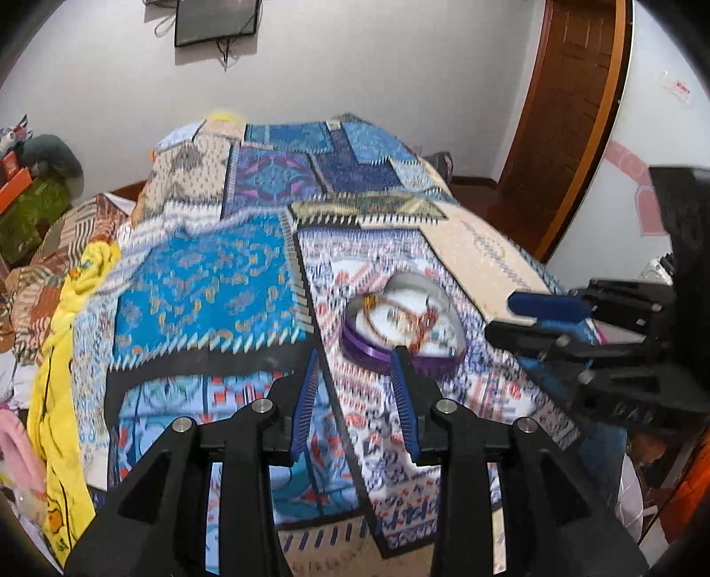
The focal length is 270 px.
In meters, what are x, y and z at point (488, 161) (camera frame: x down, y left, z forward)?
(-1.036, -1.107, 1.912)

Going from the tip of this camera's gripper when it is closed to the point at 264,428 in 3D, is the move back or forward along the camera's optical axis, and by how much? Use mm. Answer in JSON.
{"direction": "back", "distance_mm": 60}

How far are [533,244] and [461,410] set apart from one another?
6.322 feet

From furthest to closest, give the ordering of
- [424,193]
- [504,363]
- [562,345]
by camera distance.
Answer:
[424,193]
[504,363]
[562,345]

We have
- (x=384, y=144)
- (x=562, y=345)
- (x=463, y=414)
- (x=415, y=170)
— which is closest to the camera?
(x=463, y=414)

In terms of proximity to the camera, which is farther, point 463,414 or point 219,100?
point 219,100

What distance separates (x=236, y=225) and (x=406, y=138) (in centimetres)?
153.5

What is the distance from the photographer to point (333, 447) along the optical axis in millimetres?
168

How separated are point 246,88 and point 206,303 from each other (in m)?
1.346

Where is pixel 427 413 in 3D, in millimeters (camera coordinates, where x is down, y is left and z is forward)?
(40, -23, 78)

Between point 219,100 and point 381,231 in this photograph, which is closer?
point 381,231

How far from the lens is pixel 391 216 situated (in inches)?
14.98

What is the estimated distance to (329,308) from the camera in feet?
0.839

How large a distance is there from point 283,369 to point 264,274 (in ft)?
0.386

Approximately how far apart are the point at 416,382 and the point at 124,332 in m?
0.276

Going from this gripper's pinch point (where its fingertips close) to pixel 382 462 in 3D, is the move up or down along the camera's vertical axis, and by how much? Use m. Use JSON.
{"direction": "down", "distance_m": 0.087}

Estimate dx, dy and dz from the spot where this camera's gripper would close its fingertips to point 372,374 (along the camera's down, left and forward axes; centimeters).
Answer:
(3.4, -1.3, 7.3)

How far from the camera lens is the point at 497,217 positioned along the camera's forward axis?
176.0cm

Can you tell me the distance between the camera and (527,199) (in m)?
1.689

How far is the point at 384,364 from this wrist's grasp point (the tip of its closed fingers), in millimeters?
66

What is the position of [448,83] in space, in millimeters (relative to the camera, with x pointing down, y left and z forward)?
(-1294, -594, 1315)

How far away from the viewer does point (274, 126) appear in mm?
738

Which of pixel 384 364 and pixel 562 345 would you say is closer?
pixel 562 345

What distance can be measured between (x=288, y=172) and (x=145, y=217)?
0.327 meters

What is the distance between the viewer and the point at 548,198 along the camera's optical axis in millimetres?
1490

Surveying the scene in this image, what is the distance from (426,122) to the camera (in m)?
1.511

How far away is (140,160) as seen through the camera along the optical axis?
3.328 ft
